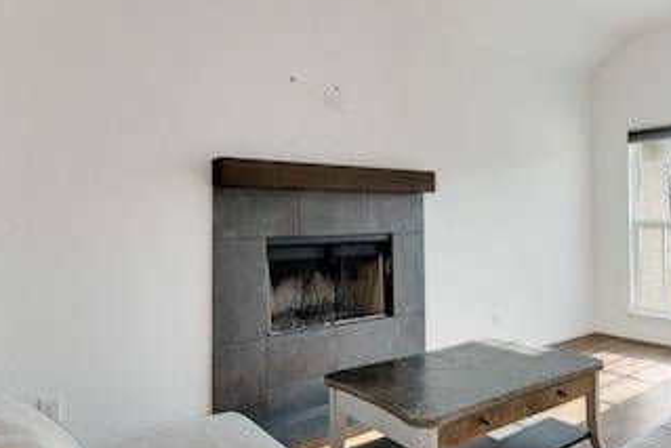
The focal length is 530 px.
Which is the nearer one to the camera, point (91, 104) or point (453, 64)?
point (91, 104)

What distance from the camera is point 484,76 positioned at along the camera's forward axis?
158 inches

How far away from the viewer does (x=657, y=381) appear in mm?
3285

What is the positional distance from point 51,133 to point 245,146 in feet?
2.79

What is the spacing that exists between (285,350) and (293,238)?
0.63 metres

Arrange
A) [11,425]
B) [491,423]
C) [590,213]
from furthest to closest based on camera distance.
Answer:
[590,213], [491,423], [11,425]

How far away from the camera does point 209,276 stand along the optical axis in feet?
9.89

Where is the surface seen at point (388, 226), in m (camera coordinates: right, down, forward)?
(0.37, 0.01, 3.48)

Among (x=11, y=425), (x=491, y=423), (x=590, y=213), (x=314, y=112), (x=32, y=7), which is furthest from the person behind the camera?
(x=590, y=213)

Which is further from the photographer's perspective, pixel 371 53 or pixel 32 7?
pixel 371 53

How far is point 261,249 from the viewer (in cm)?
311

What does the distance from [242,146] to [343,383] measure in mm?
1481

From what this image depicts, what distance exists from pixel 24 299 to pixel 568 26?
156 inches

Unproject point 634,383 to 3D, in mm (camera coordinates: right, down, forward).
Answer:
(2039, 1098, 3293)

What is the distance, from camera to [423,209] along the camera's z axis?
366cm

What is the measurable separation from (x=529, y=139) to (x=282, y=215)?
7.54 ft

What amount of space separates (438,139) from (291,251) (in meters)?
1.34

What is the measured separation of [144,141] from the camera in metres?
2.90

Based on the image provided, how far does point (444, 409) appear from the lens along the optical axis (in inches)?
74.4

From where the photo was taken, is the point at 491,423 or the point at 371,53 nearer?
the point at 491,423

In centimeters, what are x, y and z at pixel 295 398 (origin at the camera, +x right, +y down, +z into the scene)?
(-18, 97, 313)

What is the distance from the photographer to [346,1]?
3378 millimetres

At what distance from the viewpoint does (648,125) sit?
4.15 m
